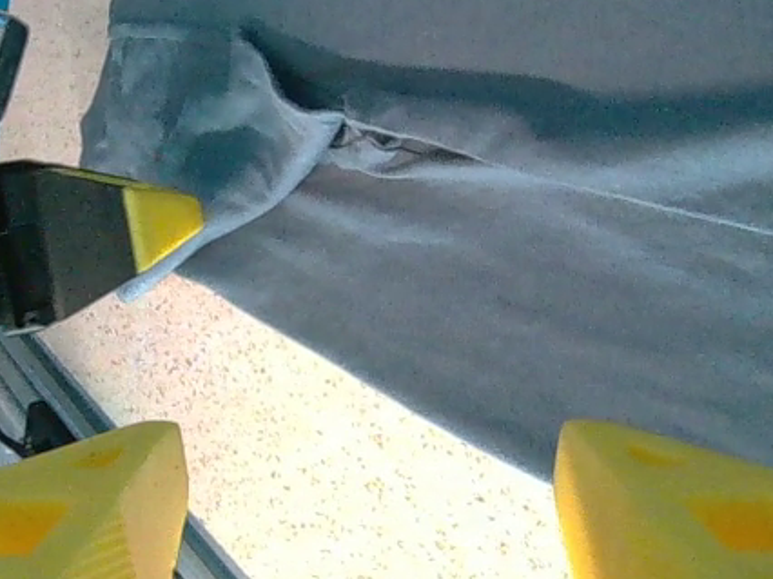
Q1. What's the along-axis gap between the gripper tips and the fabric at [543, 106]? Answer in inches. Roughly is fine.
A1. 7 inches

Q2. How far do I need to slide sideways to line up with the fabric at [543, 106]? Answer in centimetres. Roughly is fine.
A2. right: 6 centimetres

